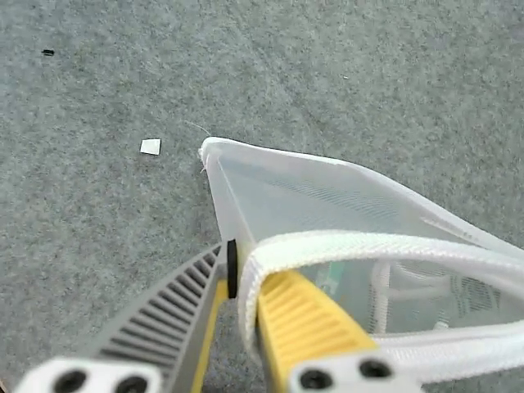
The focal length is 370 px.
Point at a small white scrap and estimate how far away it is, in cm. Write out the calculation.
Position in the image: (150, 146)
Endpoints: (140, 146), (160, 146)
Apparent span = 160 − 140 = 20 px
Physical span ≈ 1.6 cm
Depth = focal length × physical span / apparent span = 370 × 1.6 / 20 = 29.6 cm
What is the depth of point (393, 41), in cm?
35.9
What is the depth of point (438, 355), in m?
0.112
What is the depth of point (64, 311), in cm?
27.0
